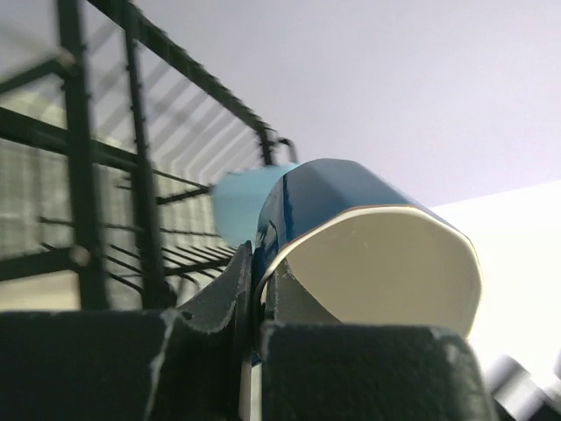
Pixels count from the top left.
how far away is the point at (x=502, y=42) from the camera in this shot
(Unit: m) 0.429 meters.
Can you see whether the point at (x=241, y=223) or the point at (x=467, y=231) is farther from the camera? The point at (x=467, y=231).
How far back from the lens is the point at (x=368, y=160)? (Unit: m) 0.691 meters.
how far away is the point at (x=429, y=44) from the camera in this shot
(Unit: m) 0.414 meters.
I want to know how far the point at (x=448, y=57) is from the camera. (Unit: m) 0.440 meters.
